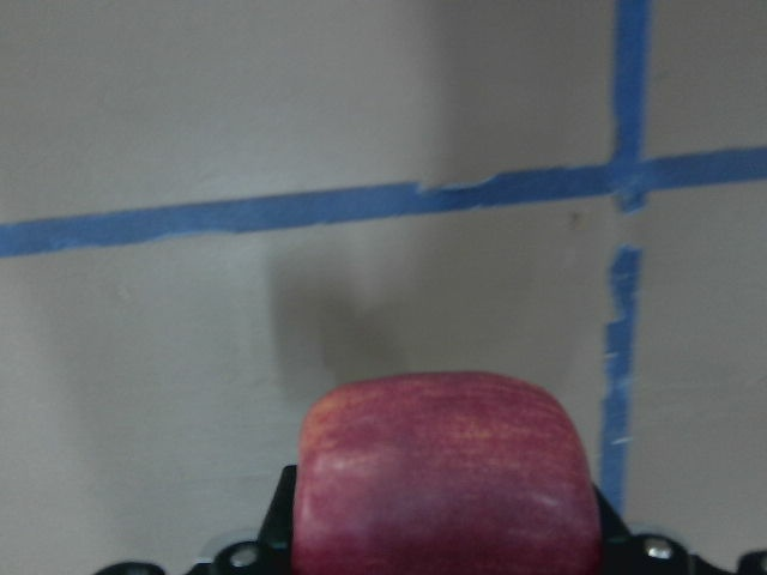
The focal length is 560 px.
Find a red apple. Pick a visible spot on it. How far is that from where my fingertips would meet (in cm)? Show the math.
Where the fingertips would meet: at (429, 488), depth ~ 16.0 cm
Red apple: at (440, 473), depth ~ 12.1 cm
Forward = object depth - fingertip depth = 12.1 - 16.0 = -3.9 cm
Right of the fingertips ~ -0.1 cm
Down from the fingertips ~ -1.7 cm
Distance = sqrt(forward**2 + right**2 + down**2) = sqrt((-3.9)**2 + (-0.1)**2 + (-1.7)**2) = 4.3 cm
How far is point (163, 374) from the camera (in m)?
0.17
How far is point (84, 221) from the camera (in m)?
0.16
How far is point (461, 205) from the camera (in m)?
0.16
